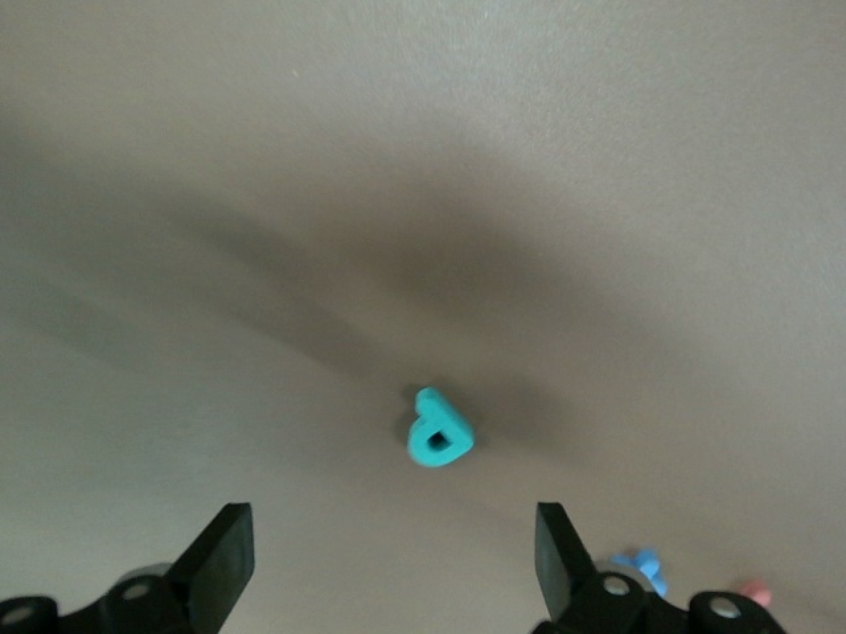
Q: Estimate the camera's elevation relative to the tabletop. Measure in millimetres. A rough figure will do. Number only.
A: 184
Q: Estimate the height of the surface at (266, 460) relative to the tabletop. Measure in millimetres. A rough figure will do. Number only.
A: 0
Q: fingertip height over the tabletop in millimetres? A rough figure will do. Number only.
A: 57
